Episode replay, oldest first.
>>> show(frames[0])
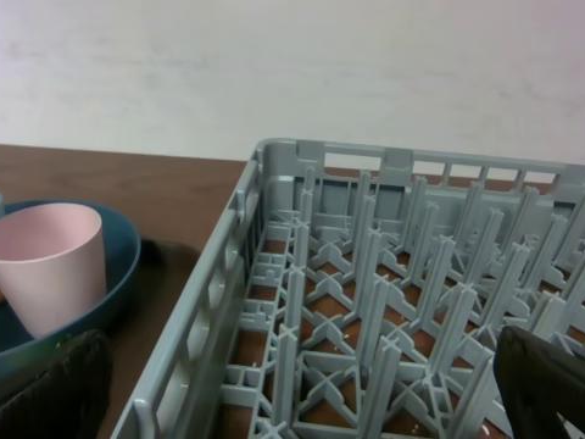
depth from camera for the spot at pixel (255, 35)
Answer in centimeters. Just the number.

52.2

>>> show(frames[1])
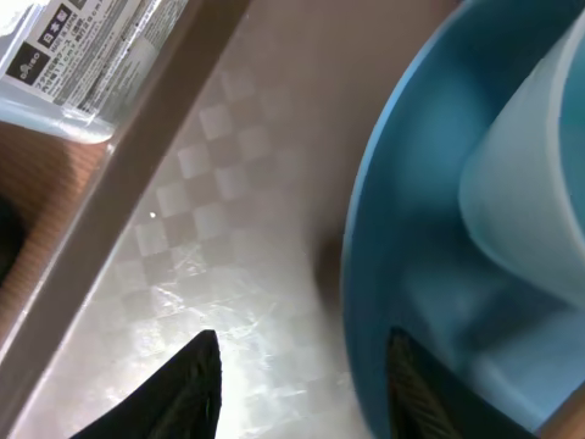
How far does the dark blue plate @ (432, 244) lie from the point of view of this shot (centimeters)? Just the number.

13.3

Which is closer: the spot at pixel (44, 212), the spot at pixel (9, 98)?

spot at pixel (9, 98)

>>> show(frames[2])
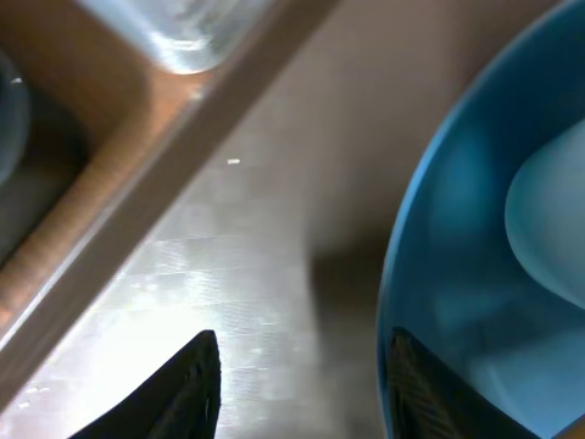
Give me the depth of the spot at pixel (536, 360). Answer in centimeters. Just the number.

13.4

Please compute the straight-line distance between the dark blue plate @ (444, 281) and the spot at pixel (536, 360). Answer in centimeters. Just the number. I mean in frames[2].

4.2

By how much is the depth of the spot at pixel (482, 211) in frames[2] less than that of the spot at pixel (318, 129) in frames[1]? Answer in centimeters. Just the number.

2.7

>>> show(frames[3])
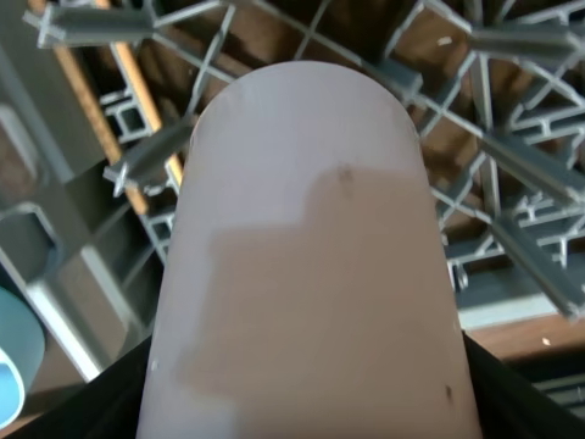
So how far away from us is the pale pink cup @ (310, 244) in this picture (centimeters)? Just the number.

6.7

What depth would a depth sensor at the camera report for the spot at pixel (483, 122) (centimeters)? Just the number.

20.4

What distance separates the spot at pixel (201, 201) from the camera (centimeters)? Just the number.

7.9

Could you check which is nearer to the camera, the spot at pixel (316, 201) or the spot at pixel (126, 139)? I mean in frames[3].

spot at pixel (316, 201)

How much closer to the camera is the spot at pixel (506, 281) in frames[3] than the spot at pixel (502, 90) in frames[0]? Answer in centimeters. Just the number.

28.6

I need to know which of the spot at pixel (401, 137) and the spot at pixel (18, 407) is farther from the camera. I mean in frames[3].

spot at pixel (18, 407)

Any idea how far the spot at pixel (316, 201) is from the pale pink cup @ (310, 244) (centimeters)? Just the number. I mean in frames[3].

0.8

